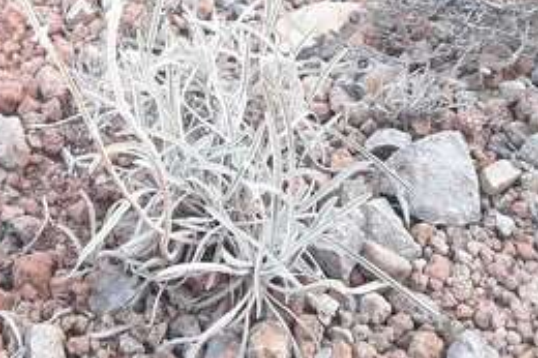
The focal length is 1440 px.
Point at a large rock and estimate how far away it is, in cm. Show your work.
Location: (437, 181)
Opposite edges: (406, 147), (474, 222)
Span in the image = √((474 - 406)² + (222 - 147)²) = 101 px
Actual span ≈ 6.4 cm
Distance = focal length · actual span / span in the image = 1440 · 6.4 / 101 = 91.2 cm
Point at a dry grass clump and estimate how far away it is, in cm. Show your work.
Location: (220, 168)
Opposite edges: (199, 23), (245, 330)
Span in the image = √((245 - 199)² + (330 - 23)²) = 310 px
Actual span ≈ 18.6 cm
Distance = focal length · actual span / span in the image = 1440 · 18.6 / 310 = 86.4 cm
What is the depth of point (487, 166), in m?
0.92
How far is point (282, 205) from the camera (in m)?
0.86
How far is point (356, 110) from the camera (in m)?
0.96
